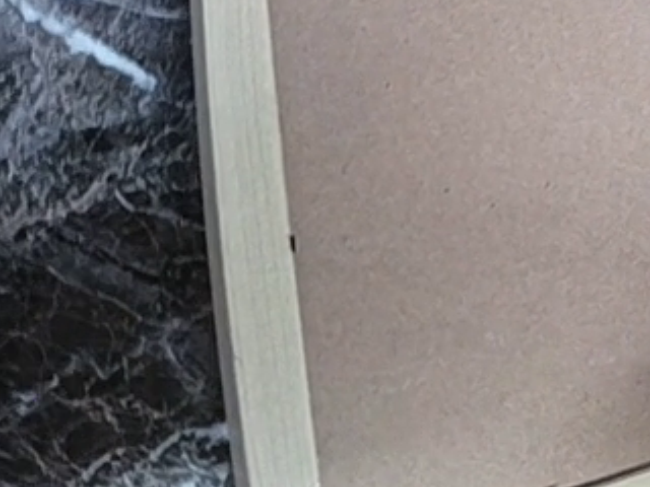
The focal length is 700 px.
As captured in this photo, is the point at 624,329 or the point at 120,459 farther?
the point at 624,329

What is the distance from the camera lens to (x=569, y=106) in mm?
219

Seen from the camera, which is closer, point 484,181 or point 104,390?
point 104,390

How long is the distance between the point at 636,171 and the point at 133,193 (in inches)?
6.49

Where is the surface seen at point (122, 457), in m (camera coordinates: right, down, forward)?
(-0.055, 0.058, 0.179)

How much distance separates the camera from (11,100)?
184 millimetres

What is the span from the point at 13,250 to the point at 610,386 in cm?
18.3

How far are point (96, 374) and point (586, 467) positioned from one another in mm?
148

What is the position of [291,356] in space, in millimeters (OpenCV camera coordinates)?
(-8, 28, 173)

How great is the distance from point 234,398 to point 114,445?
0.132 ft

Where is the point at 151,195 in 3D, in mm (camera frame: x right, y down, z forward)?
(-49, -14, 192)

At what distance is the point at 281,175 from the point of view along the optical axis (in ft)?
0.590

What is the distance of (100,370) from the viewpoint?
181 millimetres

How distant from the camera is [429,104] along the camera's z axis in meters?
0.202

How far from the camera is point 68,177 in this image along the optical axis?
0.611ft

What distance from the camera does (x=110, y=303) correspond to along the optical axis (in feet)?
0.606

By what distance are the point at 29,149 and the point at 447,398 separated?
0.137m

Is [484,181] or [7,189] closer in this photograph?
[7,189]

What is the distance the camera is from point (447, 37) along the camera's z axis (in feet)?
0.686

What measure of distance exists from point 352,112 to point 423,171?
0.026 meters

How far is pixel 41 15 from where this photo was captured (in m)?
0.190
